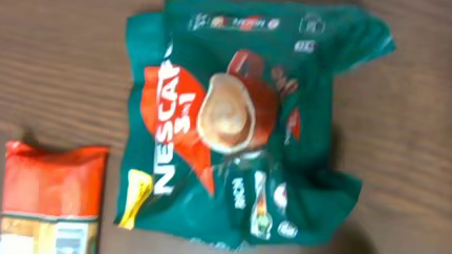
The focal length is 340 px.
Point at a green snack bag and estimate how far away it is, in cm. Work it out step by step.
Location: (232, 186)
Endpoints: (246, 244), (262, 1)
Size in the image = √((262 - 246)² + (244 - 1)²) = 244 px
Actual size ≈ 18.4 cm
Depth = focal length · actual size / size in the image = 340 · 18.4 / 244 = 25.6 cm
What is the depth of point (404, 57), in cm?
33.1
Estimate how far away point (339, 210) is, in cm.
24.9
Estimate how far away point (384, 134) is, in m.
0.327
